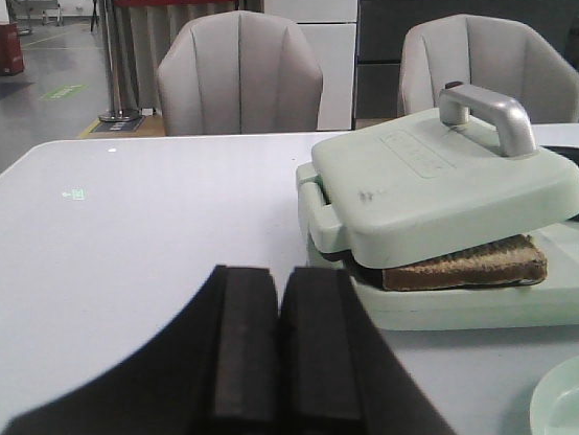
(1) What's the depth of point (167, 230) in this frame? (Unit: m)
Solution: 0.578 m
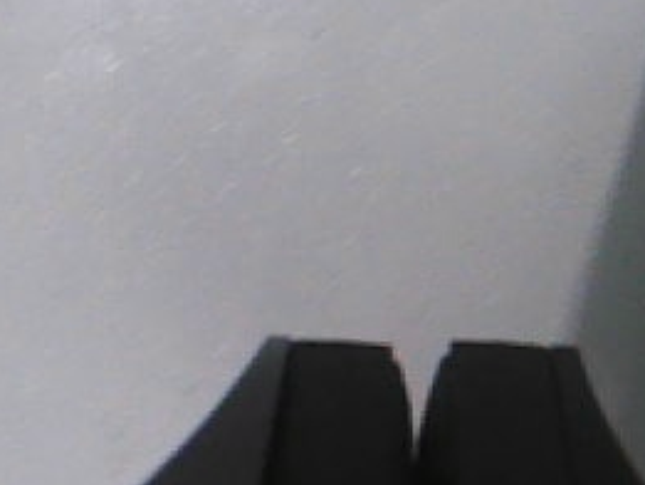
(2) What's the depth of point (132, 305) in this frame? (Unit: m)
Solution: 0.294 m
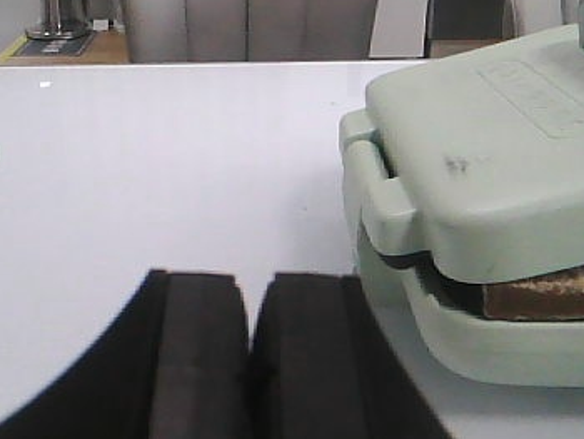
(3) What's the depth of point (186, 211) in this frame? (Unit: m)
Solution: 0.585 m
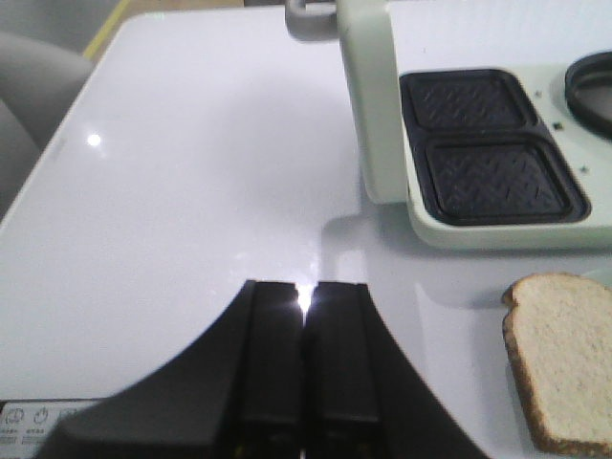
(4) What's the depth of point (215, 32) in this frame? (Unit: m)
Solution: 0.791 m
